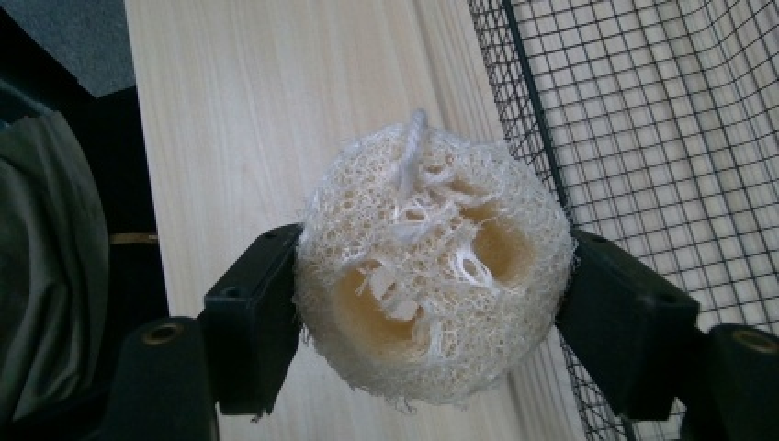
[request] Grasp planning: width of the pale loofah sponge?
[reply] 5.0 centimeters
